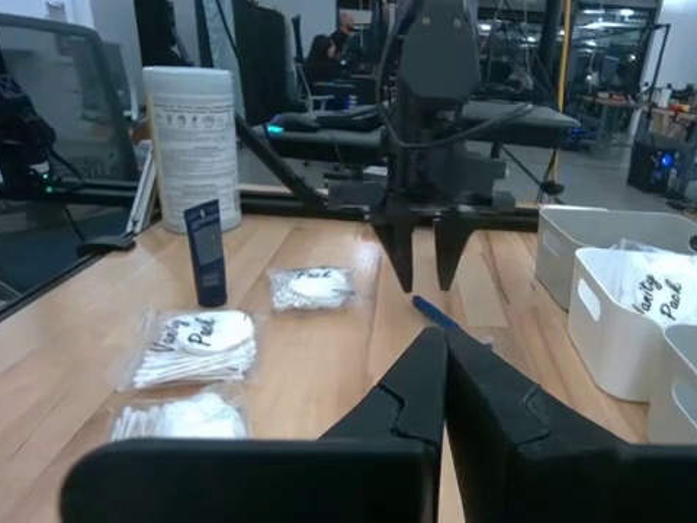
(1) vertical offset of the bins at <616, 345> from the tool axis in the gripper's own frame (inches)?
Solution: 5.0 down
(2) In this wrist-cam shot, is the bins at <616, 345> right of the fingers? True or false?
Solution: True
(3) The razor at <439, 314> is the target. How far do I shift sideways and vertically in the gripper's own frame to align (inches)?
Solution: 0.9 to the right, 6.0 down
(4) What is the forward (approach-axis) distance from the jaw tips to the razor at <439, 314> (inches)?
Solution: 12.7
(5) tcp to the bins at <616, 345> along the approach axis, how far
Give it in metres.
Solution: 0.219
